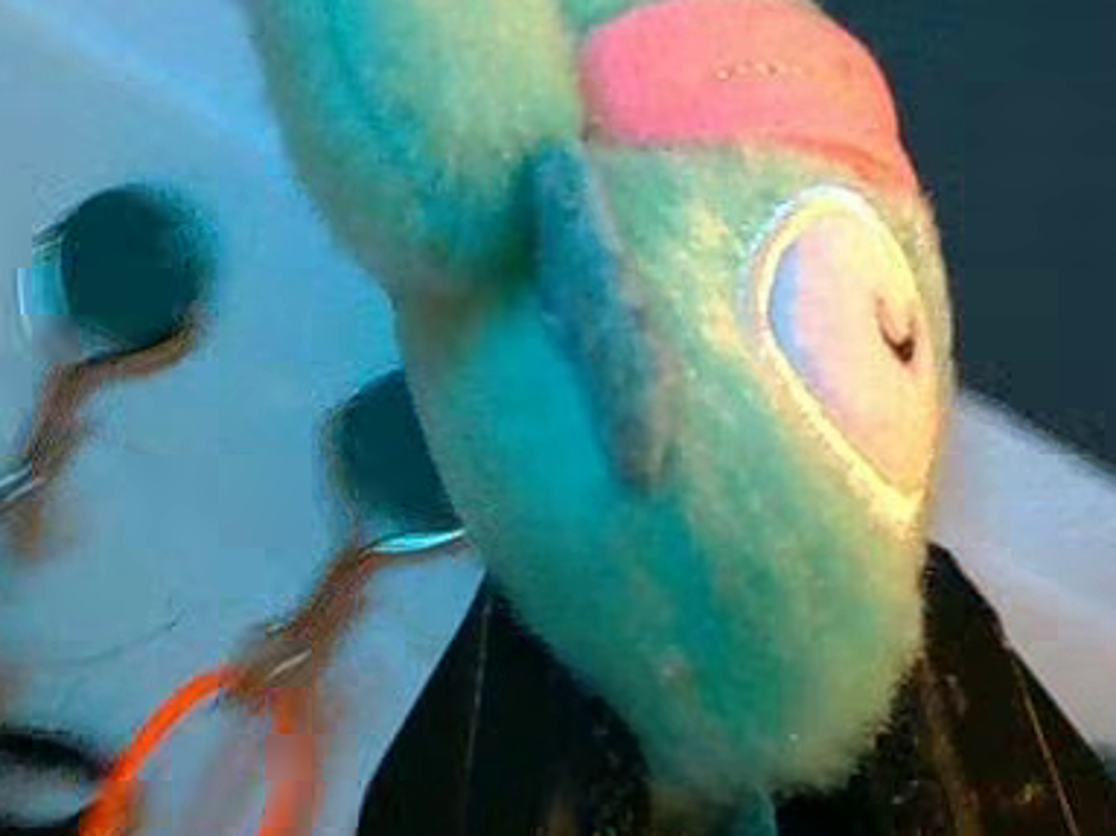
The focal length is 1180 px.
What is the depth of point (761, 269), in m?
0.068
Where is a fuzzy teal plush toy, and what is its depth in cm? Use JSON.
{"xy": [622, 182], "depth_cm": 6.7}
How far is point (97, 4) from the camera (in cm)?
14.6
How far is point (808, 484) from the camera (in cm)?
6.5
